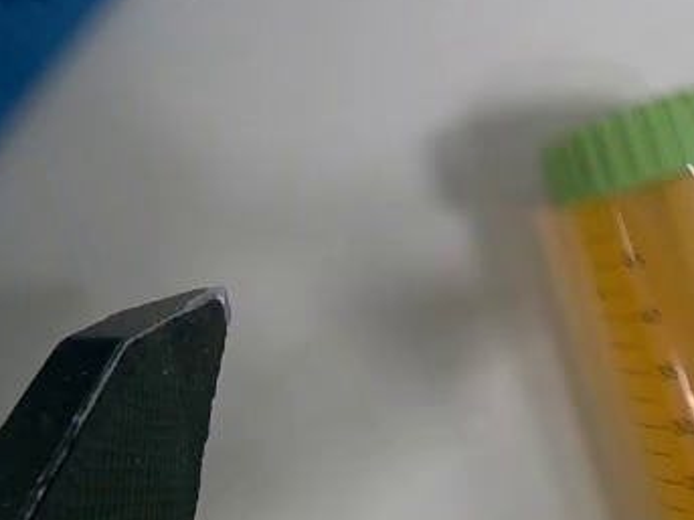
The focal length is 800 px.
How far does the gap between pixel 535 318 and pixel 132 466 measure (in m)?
0.082

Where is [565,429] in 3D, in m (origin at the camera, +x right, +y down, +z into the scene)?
(0.038, 0.030, 0.138)

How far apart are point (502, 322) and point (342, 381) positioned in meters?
0.029

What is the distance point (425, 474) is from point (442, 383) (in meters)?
0.016

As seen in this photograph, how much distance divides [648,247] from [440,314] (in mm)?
37

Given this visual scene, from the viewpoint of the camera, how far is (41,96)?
0.468 ft

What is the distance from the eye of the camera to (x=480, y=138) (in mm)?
139

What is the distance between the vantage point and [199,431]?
0.305ft

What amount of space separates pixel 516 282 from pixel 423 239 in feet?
0.059

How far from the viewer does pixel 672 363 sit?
0.121 m

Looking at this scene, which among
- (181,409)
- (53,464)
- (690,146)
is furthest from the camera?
(690,146)

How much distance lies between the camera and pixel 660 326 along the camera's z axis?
0.121 m

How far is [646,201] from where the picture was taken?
11.9 centimetres

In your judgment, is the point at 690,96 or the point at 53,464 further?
the point at 690,96

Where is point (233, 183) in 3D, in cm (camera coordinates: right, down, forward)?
(-1.9, -1.3, 13.9)

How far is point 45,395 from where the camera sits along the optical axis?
0.073 metres

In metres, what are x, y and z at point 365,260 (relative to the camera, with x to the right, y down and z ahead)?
(0.003, 0.000, 0.139)

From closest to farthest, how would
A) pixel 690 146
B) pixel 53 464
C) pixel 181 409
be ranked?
pixel 53 464
pixel 181 409
pixel 690 146

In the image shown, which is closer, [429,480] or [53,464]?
[53,464]

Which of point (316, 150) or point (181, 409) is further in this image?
point (316, 150)

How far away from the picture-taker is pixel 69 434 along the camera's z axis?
0.068 meters

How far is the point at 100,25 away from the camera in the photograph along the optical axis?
0.143 m
